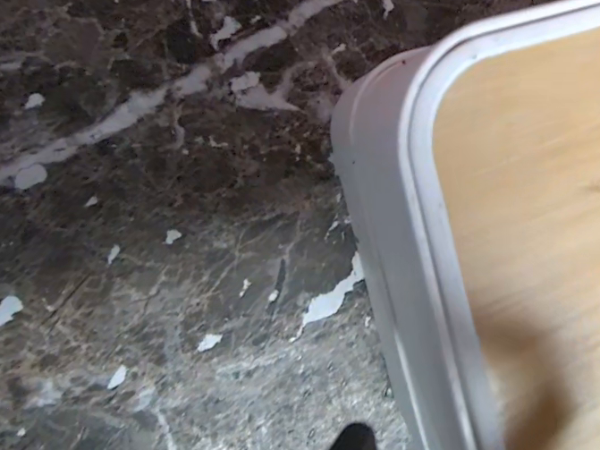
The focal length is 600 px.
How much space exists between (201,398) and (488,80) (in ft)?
0.510

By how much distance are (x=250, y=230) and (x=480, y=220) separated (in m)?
0.125

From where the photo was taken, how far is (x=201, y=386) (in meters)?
0.221

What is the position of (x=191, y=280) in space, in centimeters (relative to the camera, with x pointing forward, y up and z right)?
(21.7, -1.5, -3.0)

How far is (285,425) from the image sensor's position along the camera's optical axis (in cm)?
22.4

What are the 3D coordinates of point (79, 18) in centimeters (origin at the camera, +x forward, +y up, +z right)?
(20.6, 6.0, -6.3)

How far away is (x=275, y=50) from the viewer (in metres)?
0.209

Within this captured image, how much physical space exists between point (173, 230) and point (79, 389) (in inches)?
1.92

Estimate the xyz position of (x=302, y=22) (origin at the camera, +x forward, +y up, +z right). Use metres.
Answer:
(0.208, 0.064, 0.001)

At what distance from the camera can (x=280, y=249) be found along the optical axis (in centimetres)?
21.7

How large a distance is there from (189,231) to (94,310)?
0.107 ft

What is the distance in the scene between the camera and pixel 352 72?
210 millimetres

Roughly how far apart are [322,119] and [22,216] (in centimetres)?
8.7

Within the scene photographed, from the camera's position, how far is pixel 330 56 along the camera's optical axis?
0.210m

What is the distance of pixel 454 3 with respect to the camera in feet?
0.686

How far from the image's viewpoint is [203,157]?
0.212m

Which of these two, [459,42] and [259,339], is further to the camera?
[259,339]

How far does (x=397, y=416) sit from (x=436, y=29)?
0.129m

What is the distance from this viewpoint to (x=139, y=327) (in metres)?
0.218
